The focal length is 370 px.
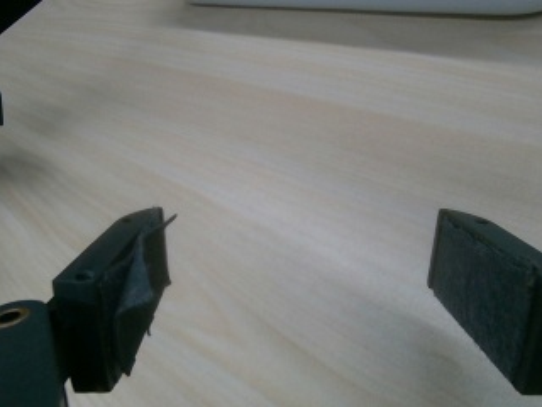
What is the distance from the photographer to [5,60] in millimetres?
386

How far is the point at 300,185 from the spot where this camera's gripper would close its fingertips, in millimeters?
70

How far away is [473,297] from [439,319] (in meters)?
0.055

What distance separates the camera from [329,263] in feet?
0.508

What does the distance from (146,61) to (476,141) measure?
24.5cm

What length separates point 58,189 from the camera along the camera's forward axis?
238mm

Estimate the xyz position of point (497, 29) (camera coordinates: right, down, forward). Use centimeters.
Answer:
(12.0, -9.2, 19.6)

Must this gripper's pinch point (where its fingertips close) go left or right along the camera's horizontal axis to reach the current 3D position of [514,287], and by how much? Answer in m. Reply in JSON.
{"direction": "right", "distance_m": 0.040}

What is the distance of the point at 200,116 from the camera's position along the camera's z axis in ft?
0.765

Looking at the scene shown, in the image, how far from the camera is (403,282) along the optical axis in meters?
0.142

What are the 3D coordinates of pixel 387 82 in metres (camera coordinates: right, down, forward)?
(0.062, -0.065, 0.199)

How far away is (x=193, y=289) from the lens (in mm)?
168

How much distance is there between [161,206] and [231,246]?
0.173ft

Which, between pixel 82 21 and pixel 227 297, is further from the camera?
pixel 82 21

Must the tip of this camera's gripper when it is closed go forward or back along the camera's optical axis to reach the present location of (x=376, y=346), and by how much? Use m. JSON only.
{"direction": "forward", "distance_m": 0.020}

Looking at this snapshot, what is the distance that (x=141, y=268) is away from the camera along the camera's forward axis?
77mm

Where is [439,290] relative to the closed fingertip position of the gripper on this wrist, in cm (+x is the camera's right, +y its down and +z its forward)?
(3.7, 1.6, -1.8)

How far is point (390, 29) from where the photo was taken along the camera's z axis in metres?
0.222

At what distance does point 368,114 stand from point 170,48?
182mm

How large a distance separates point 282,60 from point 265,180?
95mm

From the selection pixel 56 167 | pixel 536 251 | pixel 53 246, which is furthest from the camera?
pixel 56 167

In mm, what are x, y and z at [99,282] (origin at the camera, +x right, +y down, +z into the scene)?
(-30, 14, 64)

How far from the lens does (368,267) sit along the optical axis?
0.149 metres

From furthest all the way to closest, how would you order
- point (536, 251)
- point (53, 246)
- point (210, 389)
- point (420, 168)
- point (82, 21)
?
point (82, 21) > point (53, 246) > point (420, 168) > point (210, 389) > point (536, 251)

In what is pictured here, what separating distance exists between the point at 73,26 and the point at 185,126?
0.252 metres

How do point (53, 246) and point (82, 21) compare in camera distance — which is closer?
point (53, 246)
